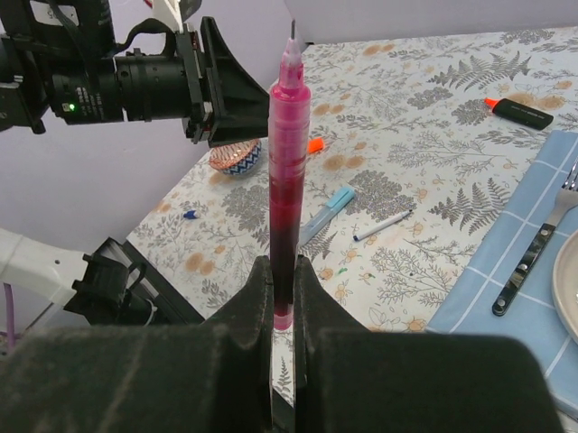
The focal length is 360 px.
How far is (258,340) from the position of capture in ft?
0.213

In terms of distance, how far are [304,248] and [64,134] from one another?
544 millimetres

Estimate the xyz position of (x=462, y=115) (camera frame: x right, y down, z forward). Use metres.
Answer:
(0.270, -0.164, 0.547)

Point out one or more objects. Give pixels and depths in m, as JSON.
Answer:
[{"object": "orange-red cap", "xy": [314, 144], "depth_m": 0.661}, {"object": "thin maroon-red pen", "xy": [287, 180], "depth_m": 0.095}, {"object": "small dark blue cap", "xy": [190, 215], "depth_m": 0.718}]

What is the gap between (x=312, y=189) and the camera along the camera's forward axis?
606 millimetres

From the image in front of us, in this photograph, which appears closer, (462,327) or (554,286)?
(554,286)

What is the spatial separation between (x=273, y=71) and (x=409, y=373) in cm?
102.8

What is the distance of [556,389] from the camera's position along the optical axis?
0.290 metres

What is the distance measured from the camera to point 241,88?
33.6 centimetres

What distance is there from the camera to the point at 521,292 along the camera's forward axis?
1.164 feet

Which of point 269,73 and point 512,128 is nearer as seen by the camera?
point 512,128

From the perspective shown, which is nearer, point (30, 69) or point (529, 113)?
point (30, 69)

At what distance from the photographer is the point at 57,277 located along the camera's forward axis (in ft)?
1.514

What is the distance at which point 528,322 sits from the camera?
33.7 centimetres

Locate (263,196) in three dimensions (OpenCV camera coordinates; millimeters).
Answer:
(-48, -45, 658)

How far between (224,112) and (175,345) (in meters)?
0.297

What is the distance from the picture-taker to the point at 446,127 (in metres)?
0.547

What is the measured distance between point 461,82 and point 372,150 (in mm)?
191
